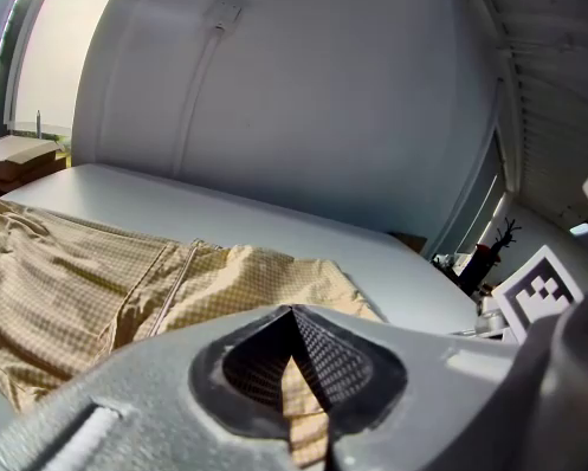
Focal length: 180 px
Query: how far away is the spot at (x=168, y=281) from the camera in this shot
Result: 179 mm
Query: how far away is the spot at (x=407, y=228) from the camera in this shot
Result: 1065 mm
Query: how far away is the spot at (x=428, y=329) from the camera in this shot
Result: 268 mm
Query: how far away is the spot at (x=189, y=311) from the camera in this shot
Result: 154 mm
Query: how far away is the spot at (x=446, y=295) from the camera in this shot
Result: 408 mm
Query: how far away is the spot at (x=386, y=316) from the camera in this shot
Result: 270 mm
